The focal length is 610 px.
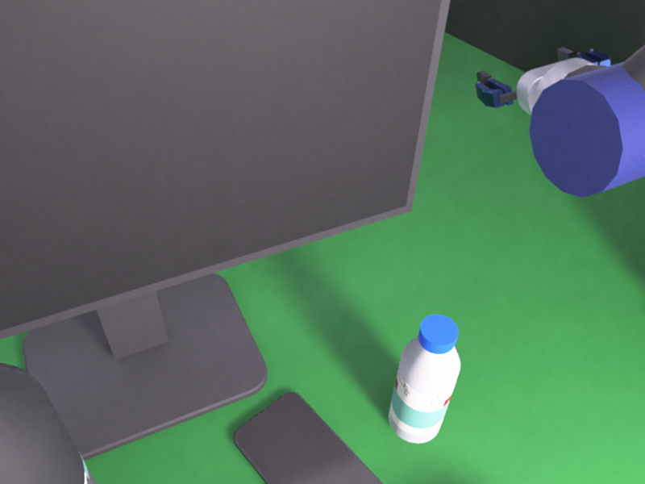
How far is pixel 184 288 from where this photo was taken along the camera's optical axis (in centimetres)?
68.2

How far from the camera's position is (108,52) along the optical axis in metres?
0.39

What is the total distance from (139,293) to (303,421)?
194 mm

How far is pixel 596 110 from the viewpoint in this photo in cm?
50.2

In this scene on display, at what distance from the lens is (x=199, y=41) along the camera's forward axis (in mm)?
416

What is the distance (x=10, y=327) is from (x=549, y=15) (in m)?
0.90

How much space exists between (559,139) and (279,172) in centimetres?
25.5

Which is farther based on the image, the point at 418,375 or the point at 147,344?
the point at 147,344

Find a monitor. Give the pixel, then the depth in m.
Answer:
(188, 181), 0.492 m

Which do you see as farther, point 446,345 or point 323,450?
point 323,450

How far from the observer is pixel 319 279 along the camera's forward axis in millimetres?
711

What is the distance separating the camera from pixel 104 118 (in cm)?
42.4

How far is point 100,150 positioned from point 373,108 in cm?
22.9

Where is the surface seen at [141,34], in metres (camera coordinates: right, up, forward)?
(-0.118, 0.135, 0.396)

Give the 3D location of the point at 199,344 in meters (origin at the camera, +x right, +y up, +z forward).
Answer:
(-0.128, -0.106, 0.630)

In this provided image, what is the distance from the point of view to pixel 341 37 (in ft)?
1.52

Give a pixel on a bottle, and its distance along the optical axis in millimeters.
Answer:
(425, 381), 499 millimeters

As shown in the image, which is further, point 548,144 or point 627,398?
point 627,398

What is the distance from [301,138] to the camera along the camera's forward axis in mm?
514
